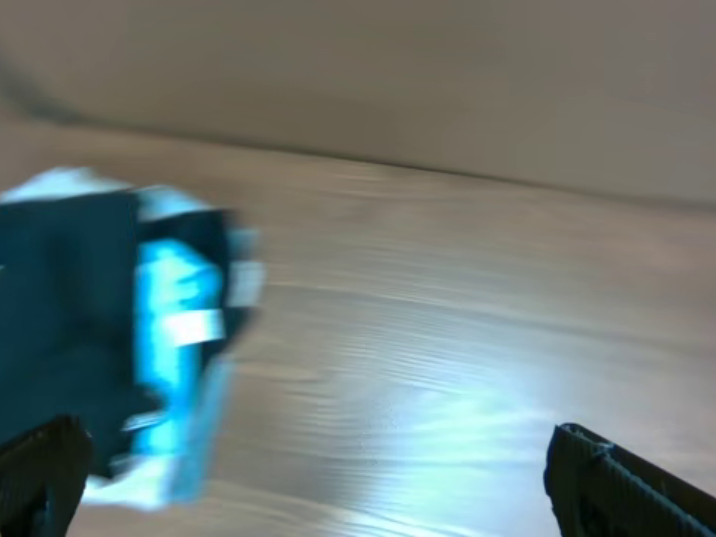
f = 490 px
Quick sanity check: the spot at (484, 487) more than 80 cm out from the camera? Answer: Nope
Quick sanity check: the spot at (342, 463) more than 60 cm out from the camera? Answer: Nope
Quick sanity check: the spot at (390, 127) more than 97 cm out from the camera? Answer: Nope
